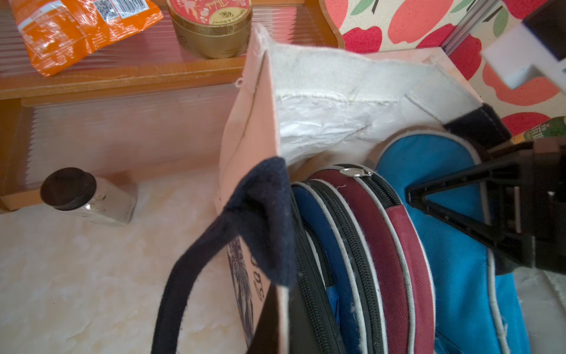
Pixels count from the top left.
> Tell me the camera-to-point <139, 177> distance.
Around 0.322 m.
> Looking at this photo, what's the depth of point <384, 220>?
Around 0.138 m.
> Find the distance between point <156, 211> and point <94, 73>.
Around 0.187 m.
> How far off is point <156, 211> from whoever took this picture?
Around 0.311 m.
